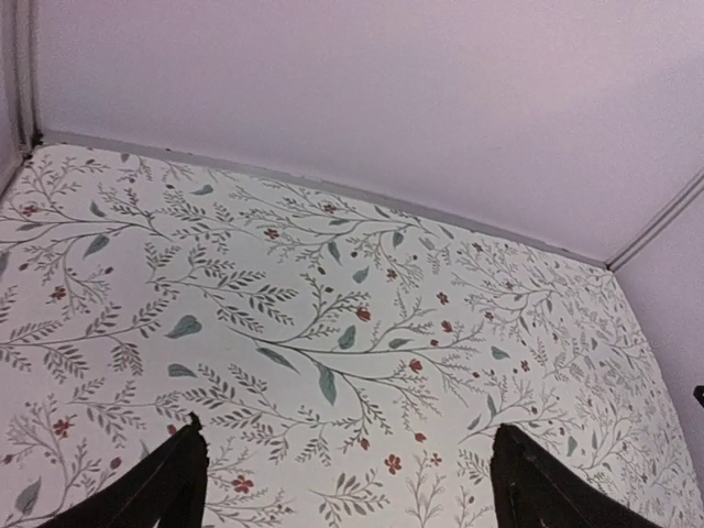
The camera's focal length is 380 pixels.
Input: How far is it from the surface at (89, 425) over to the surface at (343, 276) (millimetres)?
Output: 280 millimetres
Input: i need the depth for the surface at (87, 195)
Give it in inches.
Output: The camera is 12.5 inches from the surface at (87, 195).
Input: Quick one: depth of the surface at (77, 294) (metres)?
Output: Looks like 0.258 metres.
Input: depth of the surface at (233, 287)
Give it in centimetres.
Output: That's 33.2 centimetres.
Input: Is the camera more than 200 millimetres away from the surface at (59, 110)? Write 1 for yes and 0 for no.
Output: 1
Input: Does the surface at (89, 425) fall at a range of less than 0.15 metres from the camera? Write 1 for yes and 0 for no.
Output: 0
